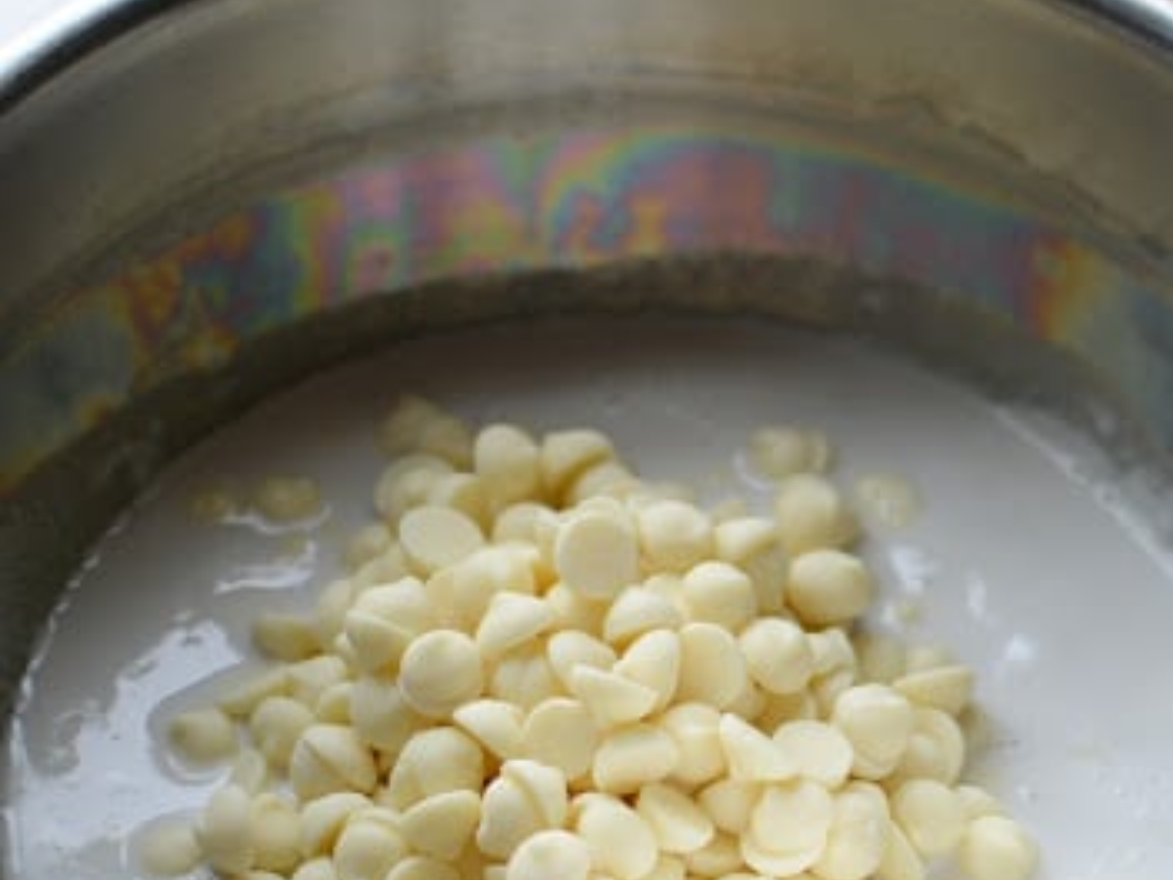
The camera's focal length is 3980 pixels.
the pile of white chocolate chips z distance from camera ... 53.6 cm.
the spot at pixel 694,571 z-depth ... 56.5 cm.
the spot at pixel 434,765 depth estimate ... 53.9 cm.
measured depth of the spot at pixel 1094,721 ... 58.2 cm.
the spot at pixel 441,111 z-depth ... 61.2 cm.
